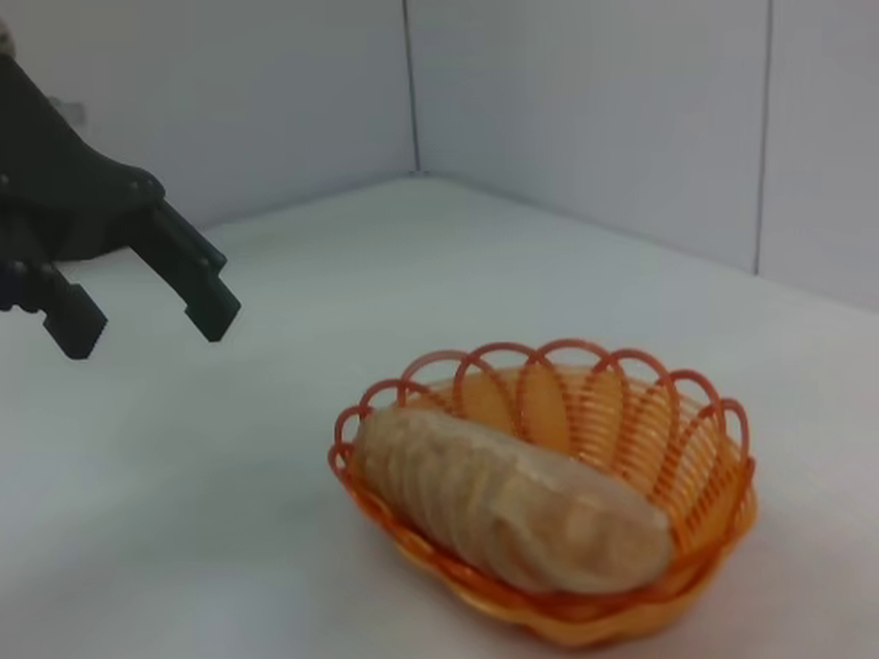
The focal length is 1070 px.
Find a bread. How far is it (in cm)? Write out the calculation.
Position in the image: (525, 512)
Opposite edges: (486, 572), (533, 447)
Size in the image = √((533 − 486)² + (572 − 447)²) = 134 px
Actual size ≈ 4.4 cm
Distance = focal length × actual size ÷ size in the image = 1070 × 4.4 ÷ 134 = 35.1 cm
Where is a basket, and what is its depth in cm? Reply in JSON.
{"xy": [659, 431], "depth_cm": 43.0}
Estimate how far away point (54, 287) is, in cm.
37.7
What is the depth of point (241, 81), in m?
0.847
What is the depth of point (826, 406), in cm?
48.1
